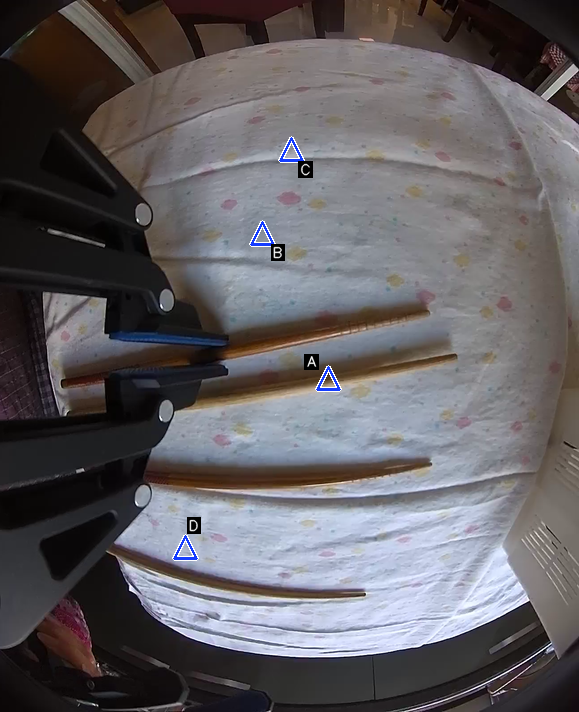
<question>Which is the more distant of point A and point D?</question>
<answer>point D</answer>
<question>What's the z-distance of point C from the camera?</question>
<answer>112 millimeters</answer>
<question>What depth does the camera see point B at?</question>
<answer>120 millimeters</answer>
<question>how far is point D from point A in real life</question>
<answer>160 millimeters</answer>
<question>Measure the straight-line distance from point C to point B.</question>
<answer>51 millimeters</answer>
